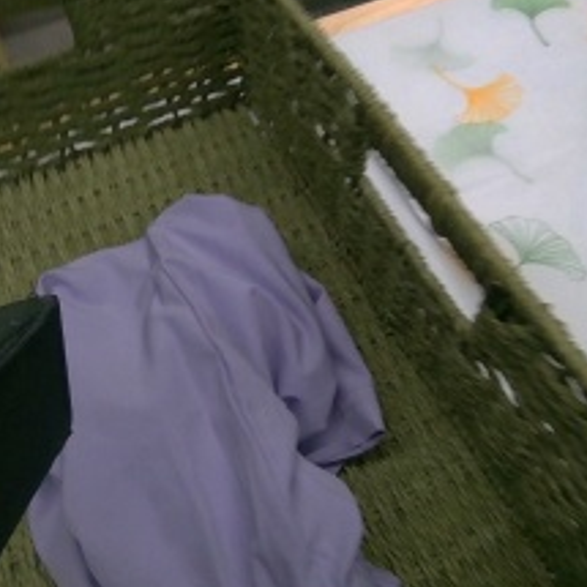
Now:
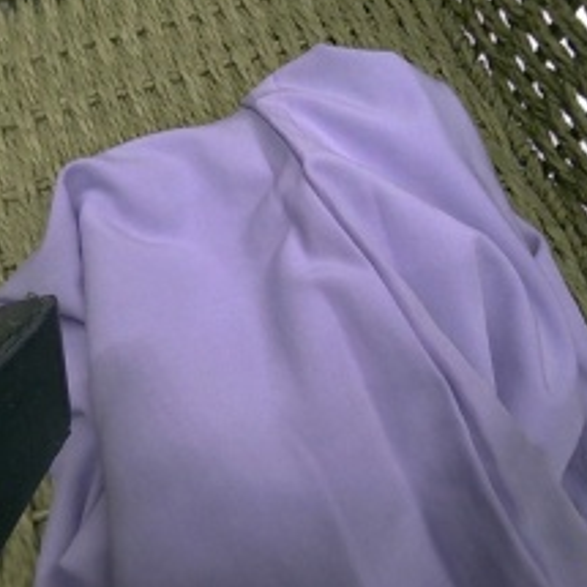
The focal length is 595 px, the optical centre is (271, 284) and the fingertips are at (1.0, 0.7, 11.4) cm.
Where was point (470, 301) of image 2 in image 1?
[248, 321]
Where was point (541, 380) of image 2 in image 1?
[298, 361]
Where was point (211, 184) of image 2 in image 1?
[120, 276]
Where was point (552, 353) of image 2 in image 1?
[309, 348]
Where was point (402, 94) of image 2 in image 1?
[227, 217]
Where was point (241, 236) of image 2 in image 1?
[135, 301]
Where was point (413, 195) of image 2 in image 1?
[228, 269]
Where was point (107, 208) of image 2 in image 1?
[65, 294]
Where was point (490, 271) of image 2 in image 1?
[262, 305]
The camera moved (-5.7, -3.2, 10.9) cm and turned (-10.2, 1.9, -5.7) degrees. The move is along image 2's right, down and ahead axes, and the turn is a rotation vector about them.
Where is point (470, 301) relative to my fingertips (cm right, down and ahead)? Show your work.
Same point in image 1: (248, 321)
Lens distortion: small
With the camera's turn undone = (248, 321) rotated by (10.2, -1.9, 5.7) degrees = (230, 211)
Parallax in x = 230 - 470 = -240 px
Pixels from centre = 230 - 271 = -41 px
Depth = (focal length * move right - pixels from centre * move ahead) / parallax = (595 * (-5.7) - (-41) * 10.9) / (-240) = (-3391.5 - (-446.9)) / (-240) = -2944.6 / (-240) = 12.3 cm
Right of the camera = (x - centre x) * depth / focal length = (470 - 271) * 12.3 / 595 = 4.1 cm
Down from the camera = (y - centre y) * depth / focal length = (301 - 284) * 12.3 / 595 = 0.4 cm
Offset = (right, down, depth) - fingertips = (4.1, 0.4, 12.3) - (1.0, 0.7, 11.4) = (3.1, -0.3, 0.9) cm
Between the fingers? maybe
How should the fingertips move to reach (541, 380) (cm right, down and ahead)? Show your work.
Same point in image 1: (298, 361)
Lens distortion: small
With the camera's turn undone = (298, 361) rotated by (10.2, -1.9, 5.7) degrees = (276, 256)
Parallax in x = 276 - 541 = -265 px
Pixels from centre = 276 - 271 = 5 px
Depth = (focal length * move right - pixels from centre * move ahead) / parallax = (595 * (-5.7) - 5 * 10.9) / (-265) = (-3391.5 - 54.5) / (-265) = -3446 / (-265) = 13.0 cm
Right of the camera = (x - centre x) * depth / focal length = (541 - 271) * 13.0 / 595 = 5.9 cm
Down from the camera = (y - centre y) * depth / focal length = (380 - 284) * 13.0 / 595 = 2.1 cm
Offset = (right, down, depth) - fingertips = (5.9, 2.1, 13.0) - (1.0, 0.7, 11.4) = (4.9, 1.4, 1.6) cm
Between the fingers? no
